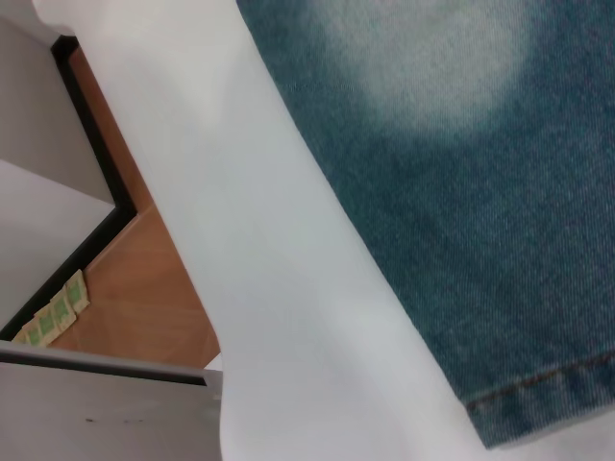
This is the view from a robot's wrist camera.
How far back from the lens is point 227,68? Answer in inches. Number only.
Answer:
13.8
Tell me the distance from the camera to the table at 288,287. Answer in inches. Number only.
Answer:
11.0
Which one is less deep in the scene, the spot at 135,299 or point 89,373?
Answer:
point 89,373
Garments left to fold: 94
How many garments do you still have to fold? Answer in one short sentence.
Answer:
I have 94 garments left to fold.
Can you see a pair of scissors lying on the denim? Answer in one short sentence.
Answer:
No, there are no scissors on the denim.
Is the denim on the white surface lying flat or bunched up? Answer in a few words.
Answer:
Lying flat
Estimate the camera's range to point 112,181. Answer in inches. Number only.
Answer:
64.7
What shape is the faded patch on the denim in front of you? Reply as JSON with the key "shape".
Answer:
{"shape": "rounded"}
